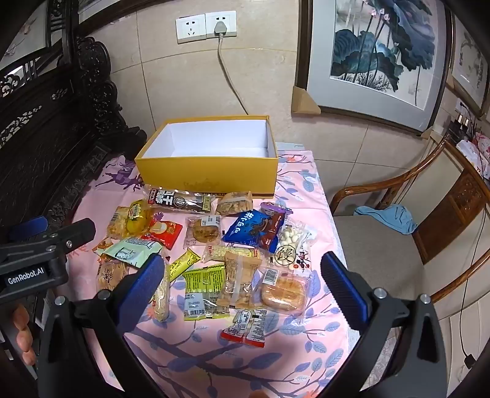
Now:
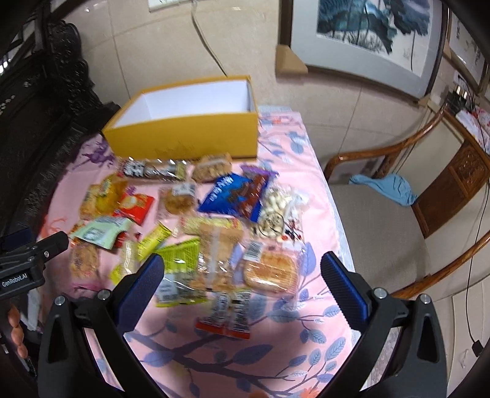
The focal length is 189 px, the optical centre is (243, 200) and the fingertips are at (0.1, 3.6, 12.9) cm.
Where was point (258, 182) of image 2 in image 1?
[276, 220]
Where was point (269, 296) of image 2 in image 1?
[281, 313]
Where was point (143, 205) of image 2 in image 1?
[172, 231]
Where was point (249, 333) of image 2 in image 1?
[264, 342]
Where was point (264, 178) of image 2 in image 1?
[280, 216]
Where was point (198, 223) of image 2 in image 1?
[224, 251]
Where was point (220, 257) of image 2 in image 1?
[243, 280]
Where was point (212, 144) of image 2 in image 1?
[236, 182]
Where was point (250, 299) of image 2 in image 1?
[266, 314]
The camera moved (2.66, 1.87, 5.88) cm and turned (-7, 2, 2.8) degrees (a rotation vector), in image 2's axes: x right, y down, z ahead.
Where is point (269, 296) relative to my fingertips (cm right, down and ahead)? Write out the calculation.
Match in image 1: (281, 313)
Lens distortion: too large to triangulate
Depth by eye ~ 23.3 cm
Right of the camera ~ 3.6 cm
Down from the camera ~ 13.1 cm
From the fingertips = (right, down, depth) - fingertips = (3.6, 13.1, 23.3) - (0.1, 3.6, 12.9) = (3.5, 9.5, 10.4) cm
Between the fingers? no
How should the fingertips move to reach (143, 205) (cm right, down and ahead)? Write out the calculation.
Match in image 1: (172, 231)
Lens distortion: too large to triangulate
Depth by eye ~ 31.0 cm
Right of the camera ~ -18.2 cm
Down from the camera ~ 0.9 cm
From the fingertips = (right, down, depth) - fingertips = (-18.2, 0.9, 31.0) - (0.1, 3.6, 12.9) = (-18.3, -2.7, 18.1) cm
Between the fingers? no
